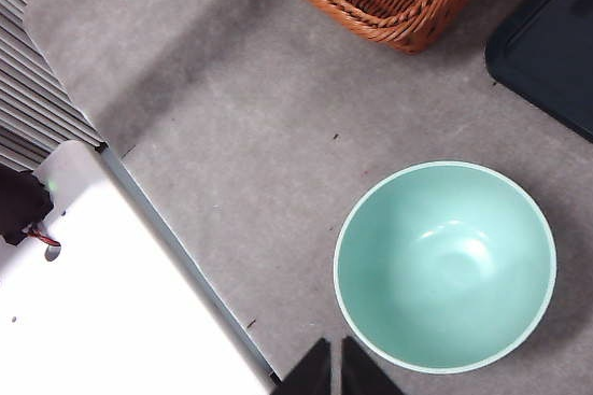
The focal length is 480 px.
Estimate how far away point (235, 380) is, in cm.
34.7
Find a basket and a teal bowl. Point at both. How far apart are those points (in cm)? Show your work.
Basket: pixel (403, 15), depth: about 31.5 cm
Teal bowl: pixel (446, 259), depth: about 31.9 cm
Difference in the image plane: about 16.1 cm
Depth difference = 31.9 - 31.5 = 0.4 cm
Straight-line distance = sqrt(difference in the image plane^2 + depth difference^2) = sqrt(16.1^2 + 0.4^2) = 16.1 cm
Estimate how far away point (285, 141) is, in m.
0.40
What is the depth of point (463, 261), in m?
0.32
